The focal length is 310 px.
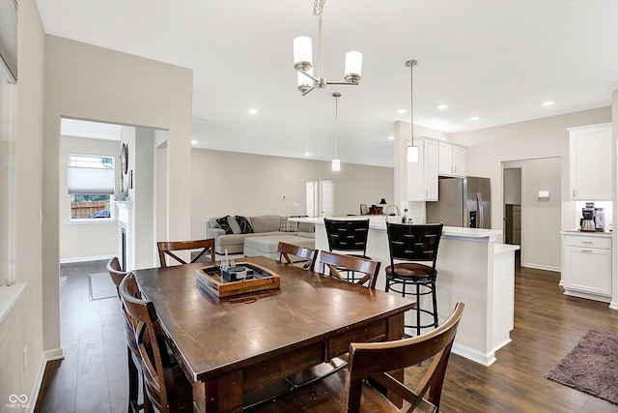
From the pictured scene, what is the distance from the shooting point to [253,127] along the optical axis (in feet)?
18.9

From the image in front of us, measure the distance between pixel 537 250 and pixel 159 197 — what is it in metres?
6.85

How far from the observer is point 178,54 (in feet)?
9.57

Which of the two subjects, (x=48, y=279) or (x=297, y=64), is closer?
(x=297, y=64)

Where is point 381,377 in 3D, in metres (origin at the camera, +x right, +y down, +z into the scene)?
(0.23, 0.54, 0.97)

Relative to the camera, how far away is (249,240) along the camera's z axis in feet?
22.2

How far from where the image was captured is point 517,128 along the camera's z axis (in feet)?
17.4

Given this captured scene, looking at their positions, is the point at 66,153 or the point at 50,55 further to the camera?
the point at 66,153

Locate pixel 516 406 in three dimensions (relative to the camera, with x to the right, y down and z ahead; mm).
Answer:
(1313, 1267, 1944)

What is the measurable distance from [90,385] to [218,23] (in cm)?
285

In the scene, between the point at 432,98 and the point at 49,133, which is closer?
the point at 49,133

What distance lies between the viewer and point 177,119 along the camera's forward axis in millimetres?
3166

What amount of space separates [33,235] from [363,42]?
2.97 meters

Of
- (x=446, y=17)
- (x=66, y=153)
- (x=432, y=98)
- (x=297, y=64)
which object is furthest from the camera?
(x=66, y=153)

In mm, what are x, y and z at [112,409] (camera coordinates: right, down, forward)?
(-1240, 1280, 1936)

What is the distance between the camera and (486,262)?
2.46m

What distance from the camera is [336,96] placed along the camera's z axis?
161 inches

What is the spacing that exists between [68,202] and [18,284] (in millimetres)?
6105

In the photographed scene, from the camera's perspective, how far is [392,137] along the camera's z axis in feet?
21.7

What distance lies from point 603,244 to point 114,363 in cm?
571

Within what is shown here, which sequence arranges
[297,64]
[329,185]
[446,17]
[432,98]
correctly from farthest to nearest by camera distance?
[329,185] → [432,98] → [446,17] → [297,64]

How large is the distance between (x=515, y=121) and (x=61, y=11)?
6.12 metres

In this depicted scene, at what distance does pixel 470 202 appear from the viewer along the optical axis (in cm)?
512
